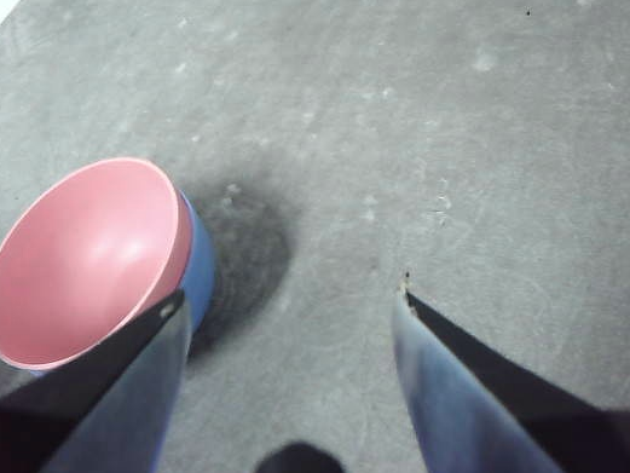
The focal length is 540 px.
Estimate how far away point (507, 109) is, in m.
0.392
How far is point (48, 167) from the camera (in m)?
0.592
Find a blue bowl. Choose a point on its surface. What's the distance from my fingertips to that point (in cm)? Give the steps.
Where the fingertips would meet: pixel (290, 303), depth ~ 13.4 cm
Blue bowl: pixel (197, 283), depth ~ 34.7 cm
Forward = object depth - fingertip depth = 34.7 - 13.4 = 21.3 cm
Right of the fingertips ~ -6.0 cm
Down from the fingertips ~ 2.9 cm
Straight-line distance = sqrt(forward**2 + right**2 + down**2) = sqrt(21.3**2 + (-6.0)**2 + 2.9**2) = 22.3 cm
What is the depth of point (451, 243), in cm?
35.3
